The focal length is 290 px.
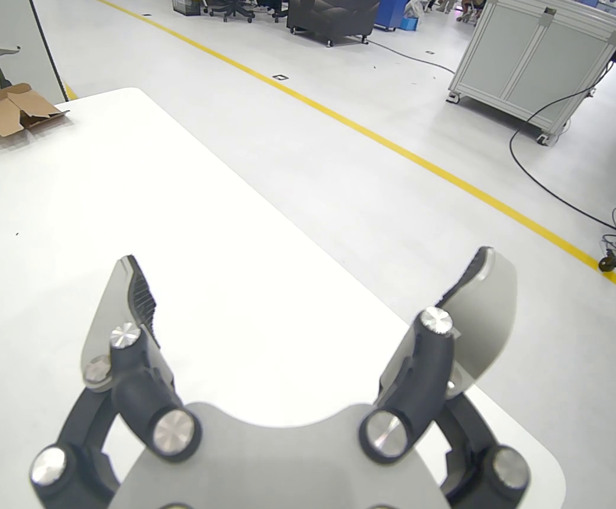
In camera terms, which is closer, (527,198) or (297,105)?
(527,198)

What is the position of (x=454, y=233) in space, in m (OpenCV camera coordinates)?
(0.742, -0.112, 1.430)

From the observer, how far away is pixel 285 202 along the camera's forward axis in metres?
1.359

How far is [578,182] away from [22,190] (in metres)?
2.967

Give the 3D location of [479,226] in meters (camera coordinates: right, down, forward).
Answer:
(0.914, -0.154, 1.497)

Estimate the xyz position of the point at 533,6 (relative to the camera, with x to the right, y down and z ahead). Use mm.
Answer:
(1660, -1798, 1803)

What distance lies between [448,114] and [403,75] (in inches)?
30.35

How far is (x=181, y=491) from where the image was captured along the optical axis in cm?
5.4

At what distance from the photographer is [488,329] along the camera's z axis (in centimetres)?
8.2

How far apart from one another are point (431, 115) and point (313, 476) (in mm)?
2730

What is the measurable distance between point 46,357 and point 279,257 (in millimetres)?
282

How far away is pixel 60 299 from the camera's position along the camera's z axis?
1.022ft

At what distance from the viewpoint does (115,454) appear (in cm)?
23.9

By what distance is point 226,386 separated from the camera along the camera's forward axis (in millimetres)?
289

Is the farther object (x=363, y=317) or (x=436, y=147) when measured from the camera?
(x=436, y=147)

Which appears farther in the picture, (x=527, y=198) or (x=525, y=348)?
(x=527, y=198)

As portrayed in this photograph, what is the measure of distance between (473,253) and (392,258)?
435mm

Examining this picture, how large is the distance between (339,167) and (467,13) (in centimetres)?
533.4

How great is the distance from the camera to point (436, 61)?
3.263m

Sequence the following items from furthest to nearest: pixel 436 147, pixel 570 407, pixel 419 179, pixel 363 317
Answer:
pixel 436 147 → pixel 419 179 → pixel 570 407 → pixel 363 317

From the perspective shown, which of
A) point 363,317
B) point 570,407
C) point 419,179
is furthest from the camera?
point 419,179

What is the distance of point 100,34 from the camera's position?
202.3cm

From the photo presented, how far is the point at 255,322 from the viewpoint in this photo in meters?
0.335
